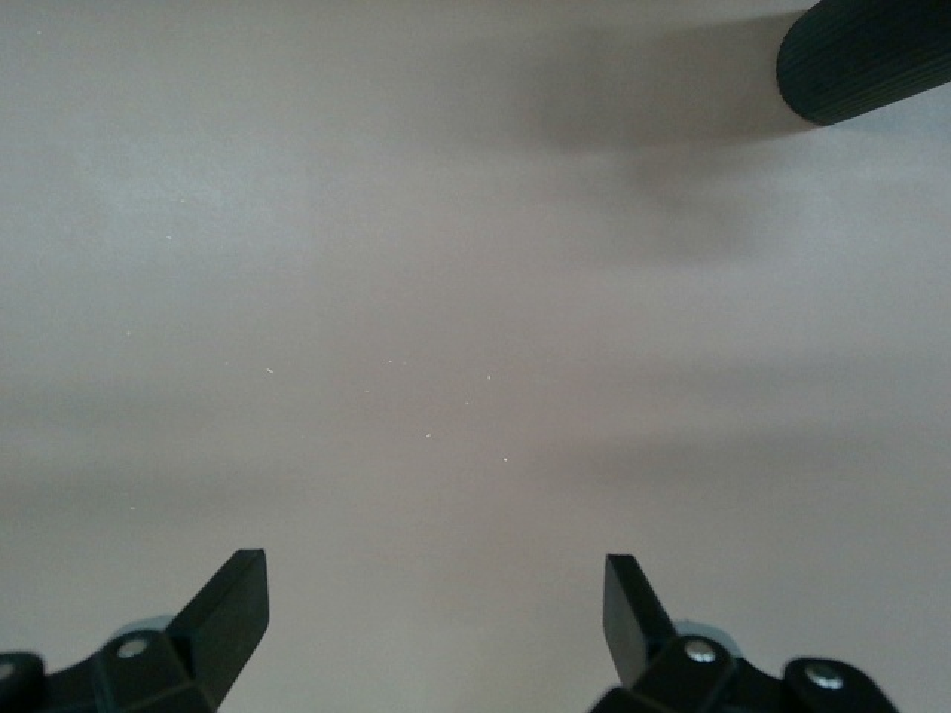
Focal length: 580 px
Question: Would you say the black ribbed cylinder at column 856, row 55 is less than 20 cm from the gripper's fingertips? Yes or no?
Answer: No.

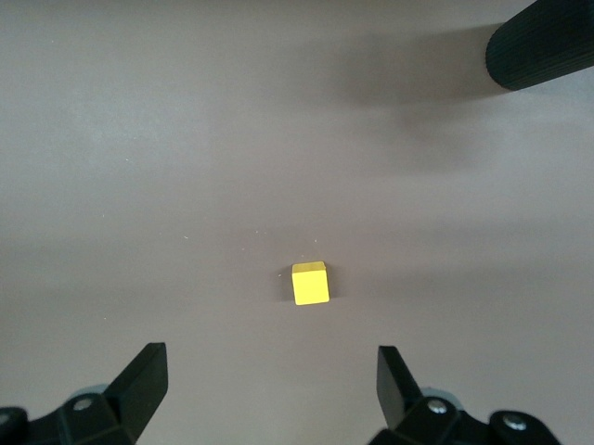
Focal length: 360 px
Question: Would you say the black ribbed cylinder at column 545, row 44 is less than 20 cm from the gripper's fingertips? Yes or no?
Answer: No.

